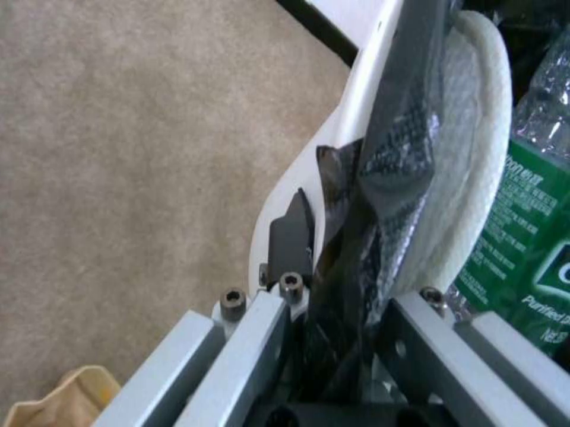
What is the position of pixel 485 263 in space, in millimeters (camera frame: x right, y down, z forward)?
(98, 19, 141)

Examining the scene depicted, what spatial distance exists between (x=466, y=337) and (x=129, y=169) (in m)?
0.474

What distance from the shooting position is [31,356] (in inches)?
13.20

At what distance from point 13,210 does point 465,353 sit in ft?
1.539

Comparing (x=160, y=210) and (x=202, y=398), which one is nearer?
(x=202, y=398)

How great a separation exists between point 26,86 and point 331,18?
70.1 centimetres

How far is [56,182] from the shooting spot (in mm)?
383

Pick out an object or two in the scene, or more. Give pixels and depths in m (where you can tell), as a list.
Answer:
- green-labelled bottle [535,226]: 0.126 m
- white slipper [474,136]
- tan paper bag [59,397]: 0.303 m

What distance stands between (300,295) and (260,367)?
0.095ft

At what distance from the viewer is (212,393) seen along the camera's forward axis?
0.061m

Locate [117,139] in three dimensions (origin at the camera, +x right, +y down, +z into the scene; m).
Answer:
(-0.258, -0.084, 0.444)

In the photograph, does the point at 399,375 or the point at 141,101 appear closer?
the point at 399,375

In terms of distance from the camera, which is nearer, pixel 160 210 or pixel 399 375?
pixel 399 375

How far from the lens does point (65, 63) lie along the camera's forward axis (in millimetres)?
418

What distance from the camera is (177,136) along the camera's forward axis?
0.510 metres

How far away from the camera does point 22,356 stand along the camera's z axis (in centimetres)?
33.1

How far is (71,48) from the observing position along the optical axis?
0.428 m

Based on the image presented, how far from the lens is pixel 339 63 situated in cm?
90.3
